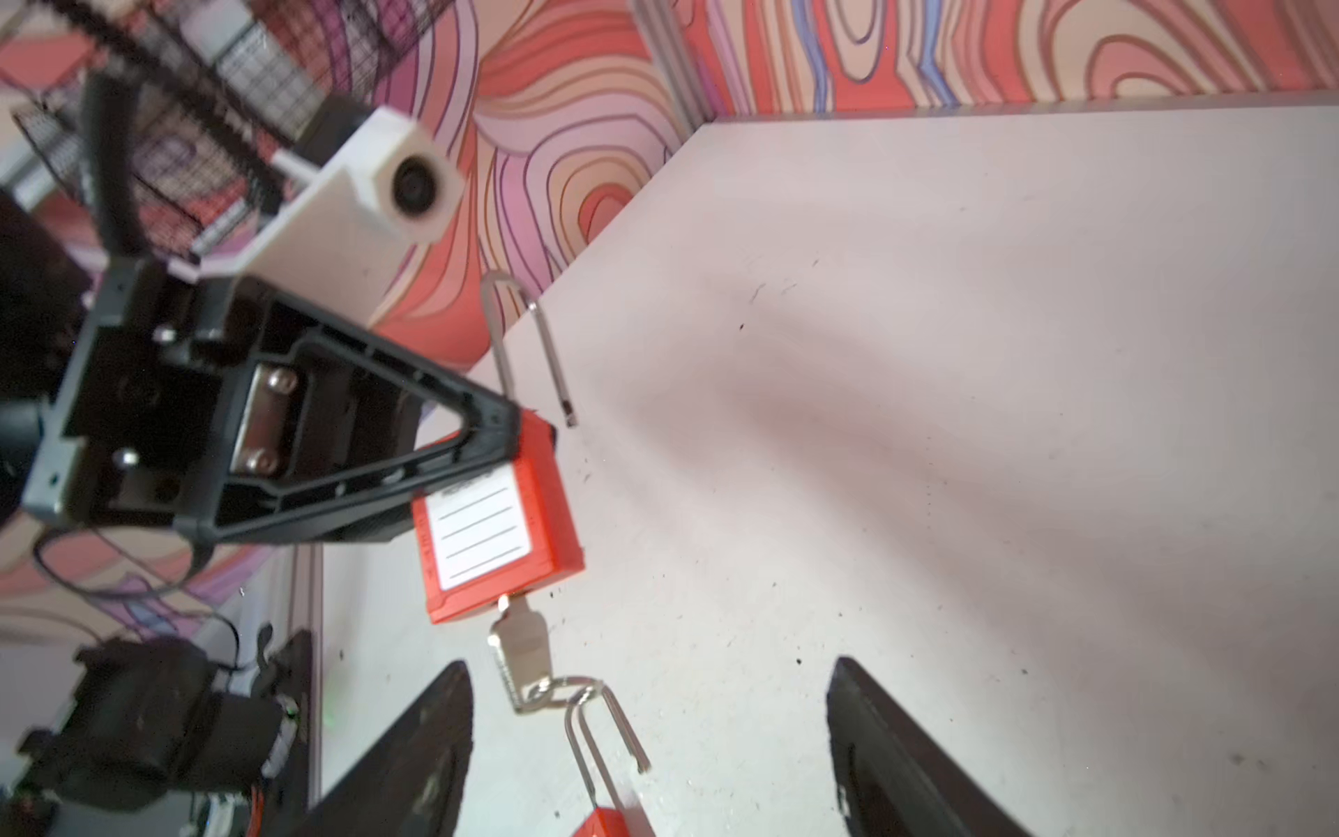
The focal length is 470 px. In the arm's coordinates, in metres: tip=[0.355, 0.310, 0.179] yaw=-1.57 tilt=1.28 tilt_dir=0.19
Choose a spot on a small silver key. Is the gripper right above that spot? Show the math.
Small silver key: at (518, 637)
Going straight down, the gripper lands at: (841, 788)
Offset right in the picture ≈ -0.036 m
Offset up in the picture ≈ 0.016 m
Picture right, in the arm's axes = (cos(yaw), sin(yaw)) = (cos(-1.57), sin(-1.57)) = (0.001, -1.000)
Picture up, in the arm's axes = (-sin(yaw), cos(yaw)) = (1.000, 0.001)
Move = offset right × picture right + offset up × picture up = -0.036 × (0.001, -1.000) + 0.016 × (1.000, 0.001) = (0.016, 0.036) m
Target = tip + move = (0.355, 0.310) + (0.016, 0.036) = (0.371, 0.346) m
Length of the move = √(0.016² + 0.036²) = 0.039 m
Lined up (within 0.02 m)? 0.039 ≥ 0.02, so no
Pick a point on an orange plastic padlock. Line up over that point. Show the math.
Orange plastic padlock: at (499, 545)
Going straight down, the gripper lands at: (841, 788)
Offset right in the picture ≈ -0.033 m
Offset up in the picture ≈ 0.033 m
Picture right, in the arm's axes = (cos(yaw), sin(yaw)) = (cos(-1.57), sin(-1.57)) = (0.001, -1.000)
Picture up, in the arm's axes = (-sin(yaw), cos(yaw)) = (1.000, 0.001)
Move = offset right × picture right + offset up × picture up = -0.033 × (0.001, -1.000) + 0.033 × (1.000, 0.001) = (0.033, 0.033) m
Target = tip + move = (0.355, 0.310) + (0.033, 0.033) = (0.388, 0.343) m
Length of the move = √(0.033² + 0.033²) = 0.047 m
Lined up before the move (within 0.02 m)? 0.047 ≥ 0.02, so no
